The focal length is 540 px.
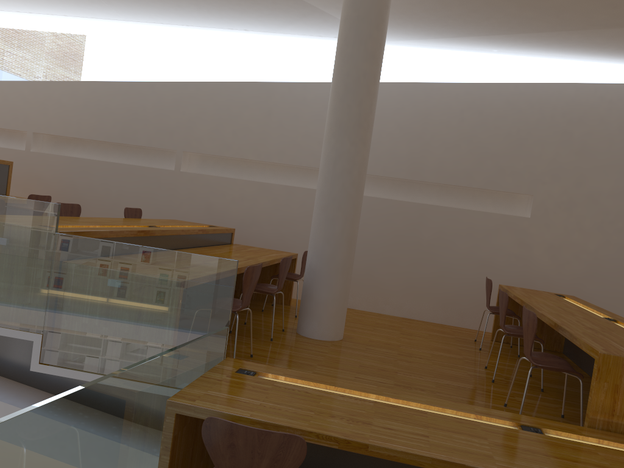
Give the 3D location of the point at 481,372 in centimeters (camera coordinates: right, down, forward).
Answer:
(138, 113, 439)

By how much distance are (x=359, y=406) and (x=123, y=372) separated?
1.09 m

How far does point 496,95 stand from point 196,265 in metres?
4.60

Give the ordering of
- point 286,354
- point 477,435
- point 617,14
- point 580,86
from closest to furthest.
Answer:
1. point 477,435
2. point 286,354
3. point 617,14
4. point 580,86

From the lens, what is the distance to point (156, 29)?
713 cm

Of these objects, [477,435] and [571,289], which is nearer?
[477,435]

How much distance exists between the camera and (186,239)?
16.3ft

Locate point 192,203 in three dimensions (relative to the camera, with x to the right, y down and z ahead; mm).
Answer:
(-1530, -395, 6939)

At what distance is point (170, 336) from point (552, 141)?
16.3ft

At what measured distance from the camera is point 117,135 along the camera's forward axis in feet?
23.4

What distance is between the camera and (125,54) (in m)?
7.21

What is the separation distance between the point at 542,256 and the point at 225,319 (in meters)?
4.44

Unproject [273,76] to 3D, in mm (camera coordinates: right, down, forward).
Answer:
(-483, -1996, 6847)

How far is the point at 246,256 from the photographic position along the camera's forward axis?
16.6ft

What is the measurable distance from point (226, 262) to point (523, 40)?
4.46 metres

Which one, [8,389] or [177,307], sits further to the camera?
[8,389]

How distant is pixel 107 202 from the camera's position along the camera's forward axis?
716 cm

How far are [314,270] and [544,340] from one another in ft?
8.94

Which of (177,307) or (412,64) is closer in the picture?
(177,307)

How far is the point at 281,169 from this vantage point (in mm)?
6947

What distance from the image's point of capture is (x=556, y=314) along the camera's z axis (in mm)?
3908

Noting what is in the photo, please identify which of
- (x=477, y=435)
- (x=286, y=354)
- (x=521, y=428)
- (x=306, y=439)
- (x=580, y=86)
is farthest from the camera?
(x=580, y=86)

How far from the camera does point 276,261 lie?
5259 mm
